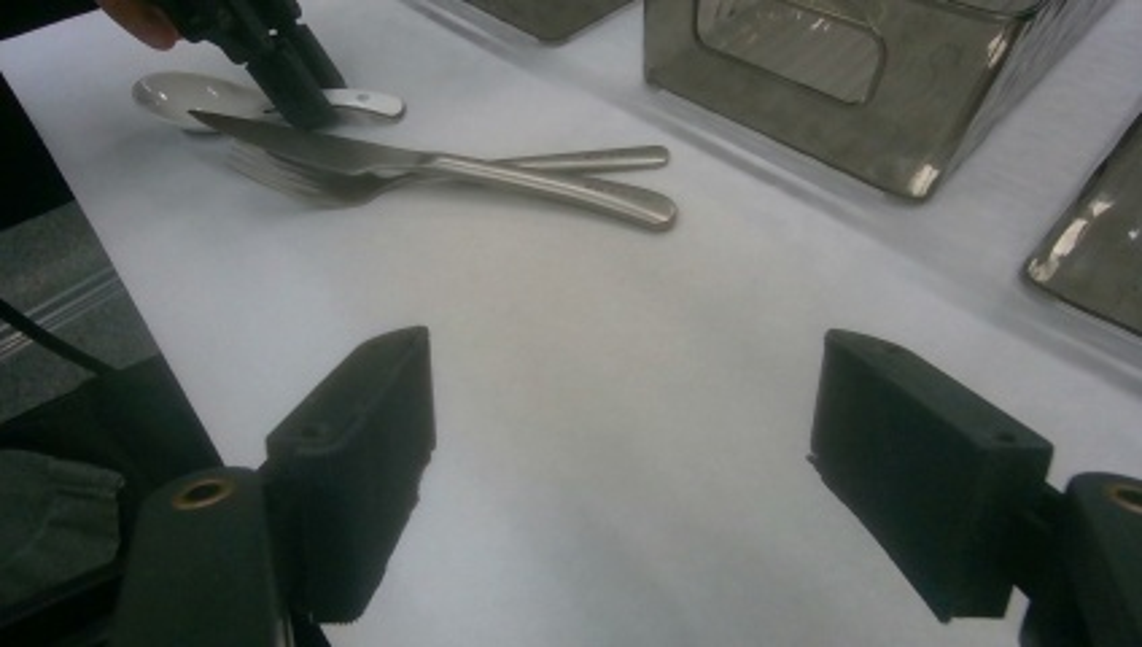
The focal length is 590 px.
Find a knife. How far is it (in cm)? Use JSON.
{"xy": [645, 208], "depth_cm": 24.3}
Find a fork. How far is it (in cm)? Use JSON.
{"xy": [335, 190], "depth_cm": 26.8}
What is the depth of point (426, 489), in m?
0.181
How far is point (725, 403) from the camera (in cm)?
19.1
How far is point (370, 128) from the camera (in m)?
0.298
